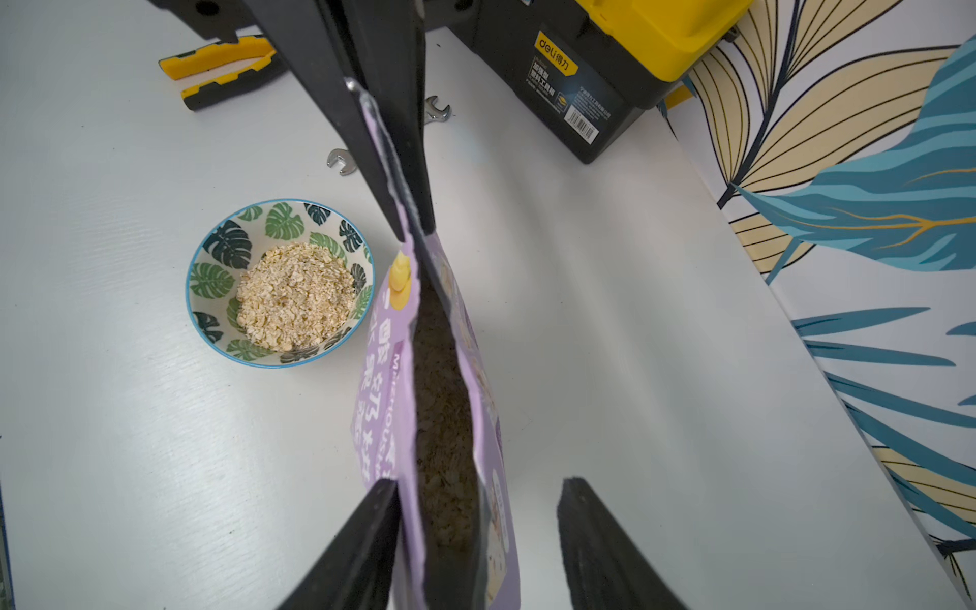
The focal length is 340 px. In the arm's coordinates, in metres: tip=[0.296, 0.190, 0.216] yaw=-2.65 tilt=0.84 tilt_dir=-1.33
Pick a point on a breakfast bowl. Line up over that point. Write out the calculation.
Breakfast bowl: at (221, 248)
Spot straight below the gripper: (415, 450)
Gap right in the picture ≈ -0.155 m
Gap up in the picture ≈ 0.130 m
Picture right, in the arm's axes = (cos(yaw), sin(yaw)) = (cos(-2.65), sin(-2.65)) = (-0.882, -0.472)
Picture up, in the arm's axes = (-sin(yaw), cos(yaw)) = (0.472, -0.882)
Move = gap right × picture right + gap up × picture up = -0.155 × (-0.882, -0.472) + 0.130 × (0.472, -0.882) = (0.198, -0.042) m
Goal = tip + move = (0.296, 0.190) + (0.198, -0.042) = (0.494, 0.148) m
Distance to move = √(0.198² + (-0.042)²) = 0.202 m
Already lined up (within 0.02 m)? 0.202 ≥ 0.02, so no
